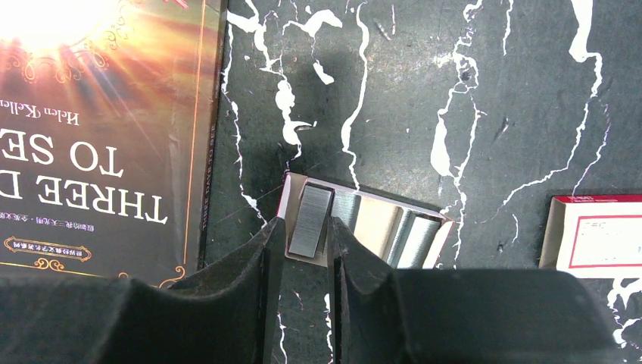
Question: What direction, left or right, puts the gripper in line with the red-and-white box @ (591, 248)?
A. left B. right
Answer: B

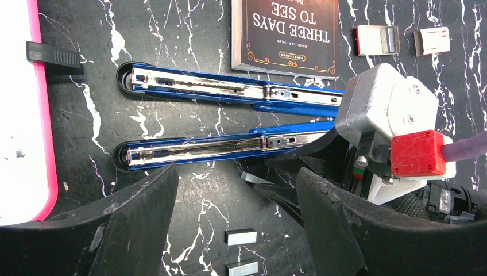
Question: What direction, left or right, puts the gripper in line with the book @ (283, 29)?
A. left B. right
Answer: B

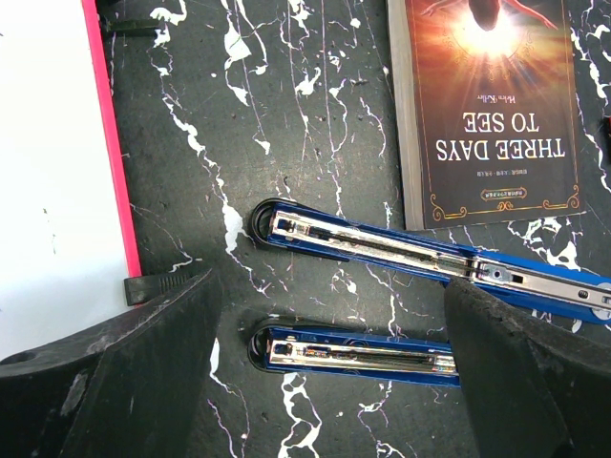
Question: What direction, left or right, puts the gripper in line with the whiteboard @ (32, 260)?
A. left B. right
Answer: A

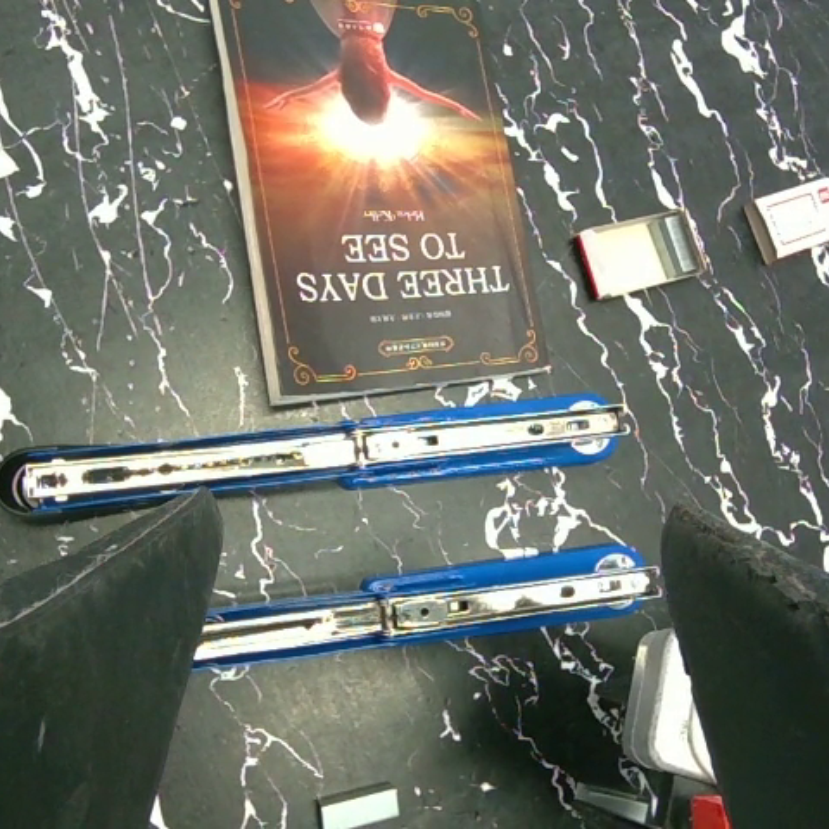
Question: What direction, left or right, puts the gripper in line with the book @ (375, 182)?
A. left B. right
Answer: A

